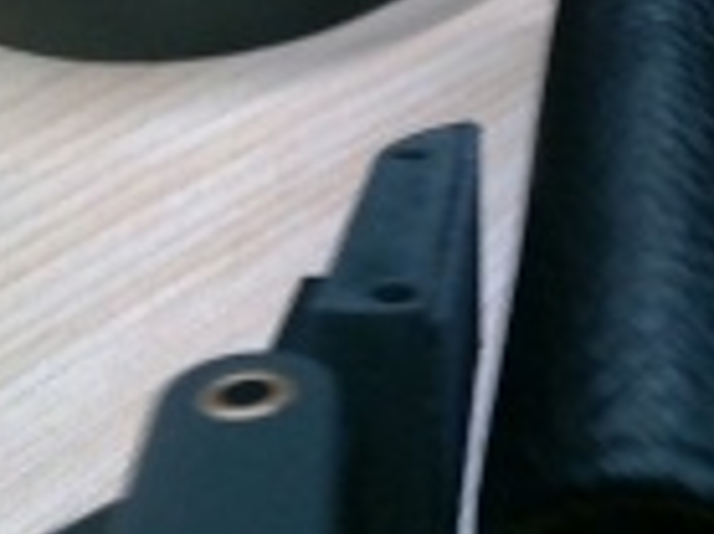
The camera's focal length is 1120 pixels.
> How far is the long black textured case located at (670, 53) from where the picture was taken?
Around 9.7 centimetres
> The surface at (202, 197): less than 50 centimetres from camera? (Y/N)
Y
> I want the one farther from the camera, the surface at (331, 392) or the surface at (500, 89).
The surface at (500, 89)
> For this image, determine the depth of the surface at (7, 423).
Around 18.9 centimetres
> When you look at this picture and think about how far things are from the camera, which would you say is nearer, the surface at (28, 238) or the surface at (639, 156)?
The surface at (639, 156)
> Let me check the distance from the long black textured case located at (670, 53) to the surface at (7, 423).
Around 13.0 centimetres
